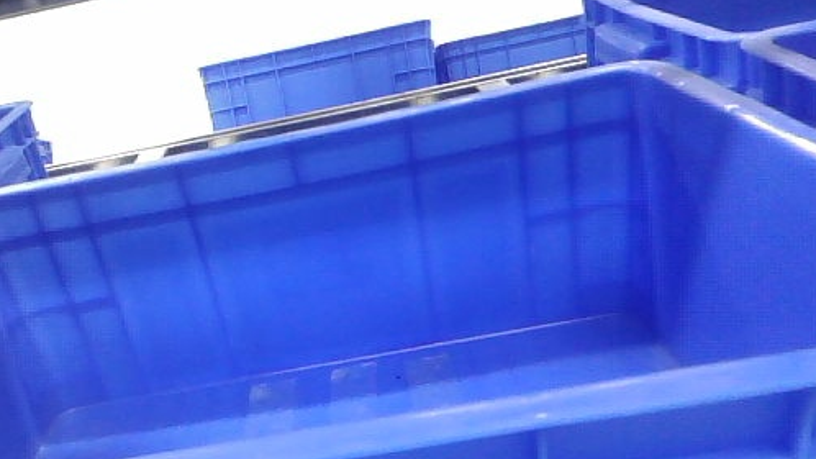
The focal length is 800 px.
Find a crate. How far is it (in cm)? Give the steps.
Location: (389, 59)
Edge pixels: (208, 99), (434, 51)
Apparent size = √((434 − 208)² + (99 − 51)²) = 231 px
Actual size ≈ 38.3 cm
Depth = focal length × actual size / apparent size = 800 × 38.3 / 231 = 132.6 cm
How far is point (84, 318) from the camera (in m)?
0.514
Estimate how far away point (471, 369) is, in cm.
49.1
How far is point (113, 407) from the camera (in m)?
0.535
